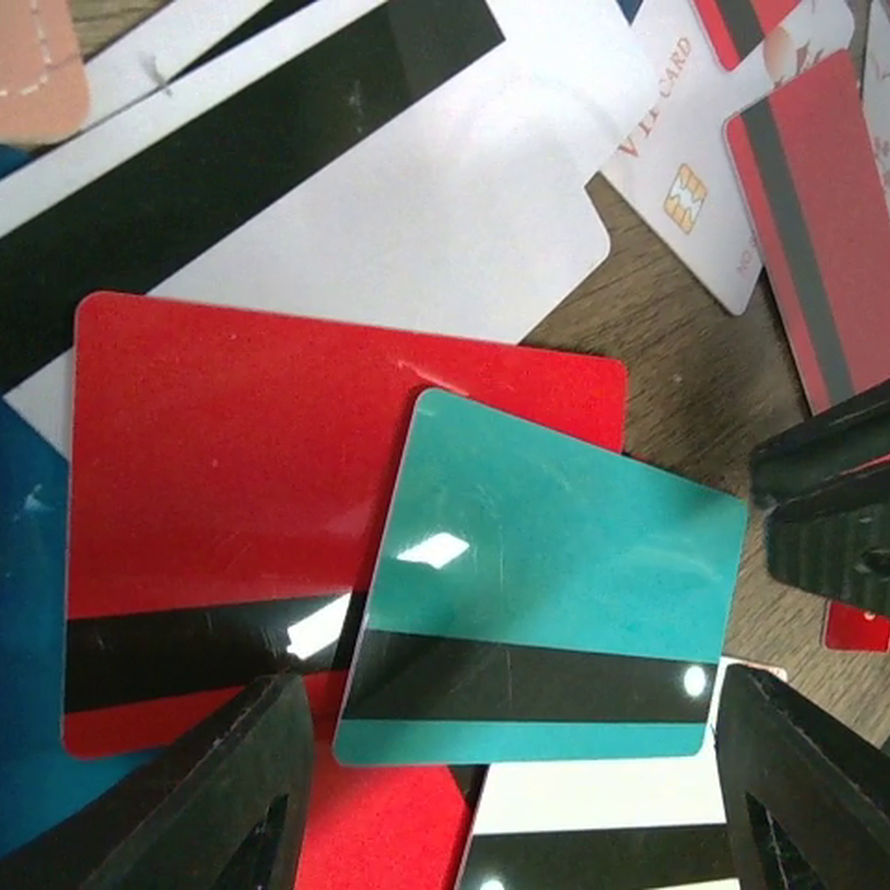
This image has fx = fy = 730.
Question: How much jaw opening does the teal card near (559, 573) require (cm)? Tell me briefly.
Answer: The teal card near (559, 573) is roughly 5.4 centimetres across.

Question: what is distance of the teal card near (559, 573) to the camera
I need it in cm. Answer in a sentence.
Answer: In camera coordinates, the teal card near (559, 573) has a depth of 12.4 centimetres.

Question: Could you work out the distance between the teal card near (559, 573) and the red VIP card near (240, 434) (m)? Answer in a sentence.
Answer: Taking depth into account, the teal card near (559, 573) and the red VIP card near (240, 434) are 0.058 metres apart.

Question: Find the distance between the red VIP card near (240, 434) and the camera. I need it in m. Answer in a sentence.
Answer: From where the picture was taken, the red VIP card near (240, 434) is about 0.091 metres away.

